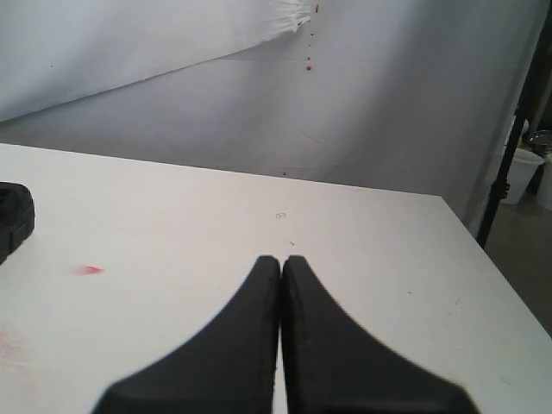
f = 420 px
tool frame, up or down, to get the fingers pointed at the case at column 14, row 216 It's down in the gripper's frame.
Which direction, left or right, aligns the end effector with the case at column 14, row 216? Hmm, left.
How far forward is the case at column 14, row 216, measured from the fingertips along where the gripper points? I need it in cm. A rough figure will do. 31 cm in the pointing direction.
